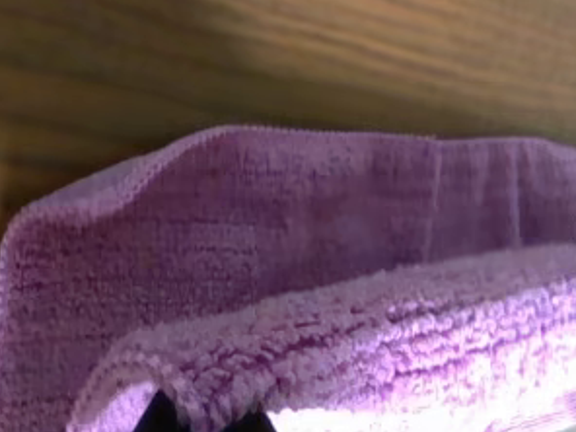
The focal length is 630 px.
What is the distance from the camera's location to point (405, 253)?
0.741 ft

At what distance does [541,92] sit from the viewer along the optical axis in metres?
0.29

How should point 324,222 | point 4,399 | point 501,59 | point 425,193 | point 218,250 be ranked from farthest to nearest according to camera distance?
point 501,59 → point 425,193 → point 324,222 → point 218,250 → point 4,399

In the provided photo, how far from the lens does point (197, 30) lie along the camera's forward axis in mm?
167

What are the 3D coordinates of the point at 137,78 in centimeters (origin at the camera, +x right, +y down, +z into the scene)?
(-3.9, -3.5, 15.8)

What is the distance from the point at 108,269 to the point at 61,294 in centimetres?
1.3

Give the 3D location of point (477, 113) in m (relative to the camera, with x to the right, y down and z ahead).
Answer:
(0.073, -0.040, 0.257)

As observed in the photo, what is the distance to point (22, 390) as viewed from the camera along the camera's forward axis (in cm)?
14.6

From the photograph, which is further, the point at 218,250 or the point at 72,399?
the point at 218,250

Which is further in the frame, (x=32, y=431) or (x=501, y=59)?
(x=501, y=59)

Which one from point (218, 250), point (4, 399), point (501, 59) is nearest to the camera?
point (4, 399)

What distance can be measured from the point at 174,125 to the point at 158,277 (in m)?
0.04

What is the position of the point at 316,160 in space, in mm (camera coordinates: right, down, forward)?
(8, -17, 195)

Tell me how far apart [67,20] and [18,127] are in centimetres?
2.8

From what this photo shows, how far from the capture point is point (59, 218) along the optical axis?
145 millimetres

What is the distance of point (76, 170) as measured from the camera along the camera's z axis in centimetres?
15.0

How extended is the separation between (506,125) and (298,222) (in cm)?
12.2

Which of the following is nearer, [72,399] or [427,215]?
[72,399]

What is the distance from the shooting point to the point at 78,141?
0.15m

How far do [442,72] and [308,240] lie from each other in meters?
0.09

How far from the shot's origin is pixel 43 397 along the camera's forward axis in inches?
5.87

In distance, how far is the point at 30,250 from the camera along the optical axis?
0.14m
